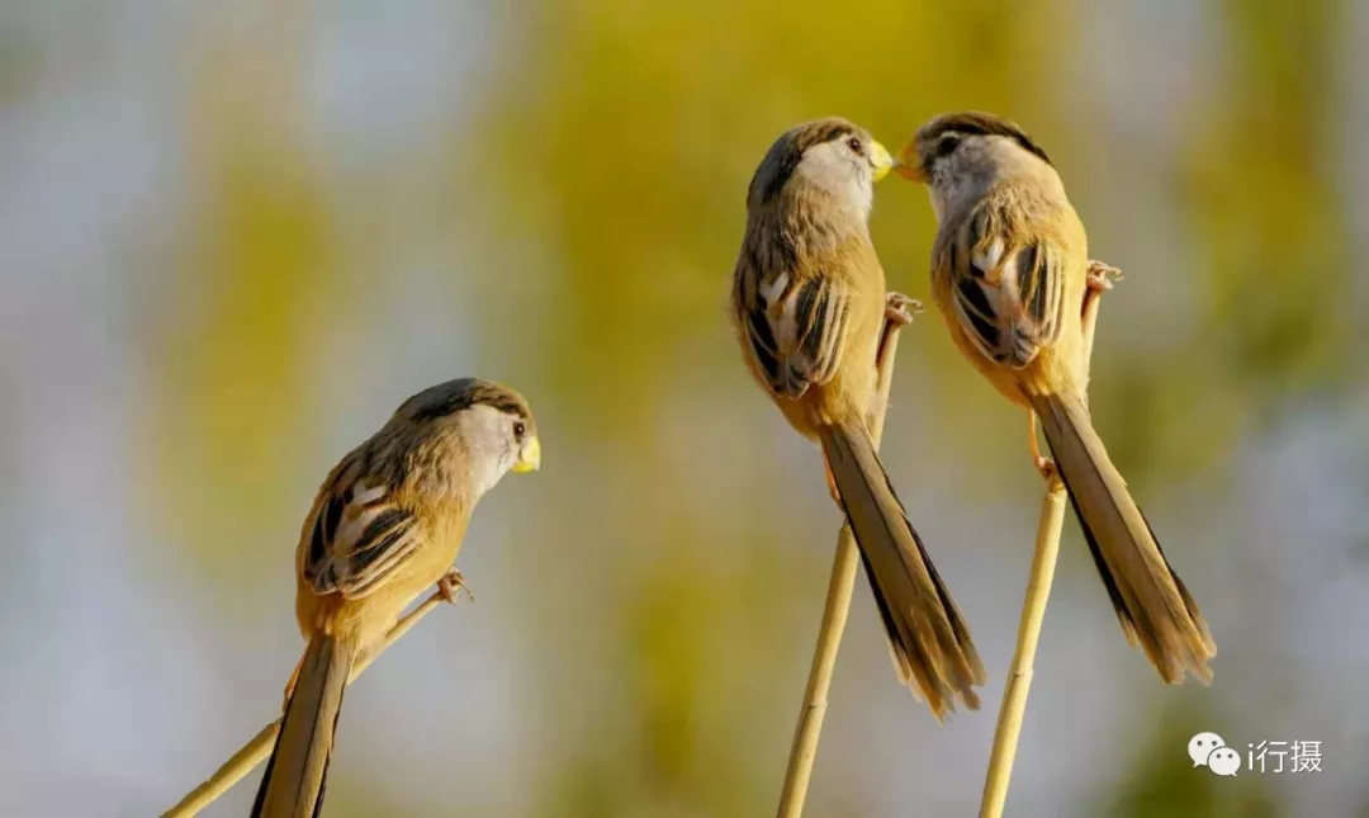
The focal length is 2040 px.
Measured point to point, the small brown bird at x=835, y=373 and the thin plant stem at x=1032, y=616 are 3.6 inches apart.
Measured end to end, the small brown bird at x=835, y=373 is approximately 7.2 inches.
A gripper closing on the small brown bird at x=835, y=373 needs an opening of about 1.8 inches.
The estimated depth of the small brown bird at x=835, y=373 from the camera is 23.7 inches.
